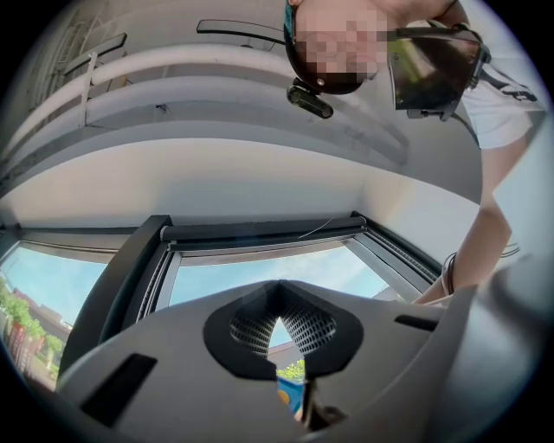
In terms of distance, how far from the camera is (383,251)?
0.465 meters

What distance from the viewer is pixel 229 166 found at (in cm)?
36.9

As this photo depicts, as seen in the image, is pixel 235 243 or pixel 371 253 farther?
pixel 371 253

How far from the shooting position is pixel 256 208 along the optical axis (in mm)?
459

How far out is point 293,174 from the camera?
0.442 meters

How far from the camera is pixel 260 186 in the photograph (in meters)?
0.426

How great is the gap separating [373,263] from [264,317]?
62.2 cm

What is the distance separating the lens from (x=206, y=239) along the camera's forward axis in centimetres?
34.4

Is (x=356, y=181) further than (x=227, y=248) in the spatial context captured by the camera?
Yes

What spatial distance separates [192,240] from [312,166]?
1.514 ft

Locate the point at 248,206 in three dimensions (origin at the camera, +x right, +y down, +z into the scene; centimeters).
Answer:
(-10.1, -5.4, 44.6)

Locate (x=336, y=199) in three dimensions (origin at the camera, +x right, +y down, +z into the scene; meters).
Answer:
(0.266, -0.101, 0.553)

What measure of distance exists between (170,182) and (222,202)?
18.1 centimetres

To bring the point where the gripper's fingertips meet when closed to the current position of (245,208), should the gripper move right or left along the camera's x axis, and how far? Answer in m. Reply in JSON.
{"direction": "left", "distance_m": 0.118}

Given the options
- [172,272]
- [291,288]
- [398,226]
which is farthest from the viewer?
[398,226]

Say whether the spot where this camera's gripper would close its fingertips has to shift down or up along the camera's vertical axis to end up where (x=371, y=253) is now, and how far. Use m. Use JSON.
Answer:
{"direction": "down", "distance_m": 0.093}

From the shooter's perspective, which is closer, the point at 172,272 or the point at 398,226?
the point at 172,272

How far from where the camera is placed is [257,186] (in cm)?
42.4

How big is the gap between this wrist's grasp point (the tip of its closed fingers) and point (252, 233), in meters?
0.310

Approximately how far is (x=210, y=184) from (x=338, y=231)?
0.508 m

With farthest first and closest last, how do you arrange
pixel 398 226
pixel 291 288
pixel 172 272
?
1. pixel 398 226
2. pixel 172 272
3. pixel 291 288

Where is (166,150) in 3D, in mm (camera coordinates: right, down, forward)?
(-321, -207, 285)

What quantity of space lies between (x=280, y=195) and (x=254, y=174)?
119mm

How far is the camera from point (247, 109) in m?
0.425

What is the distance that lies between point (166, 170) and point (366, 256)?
0.850 meters

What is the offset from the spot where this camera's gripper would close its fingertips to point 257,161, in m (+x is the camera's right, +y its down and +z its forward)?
(-0.069, -0.244, 0.277)

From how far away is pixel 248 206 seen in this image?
0.448 m
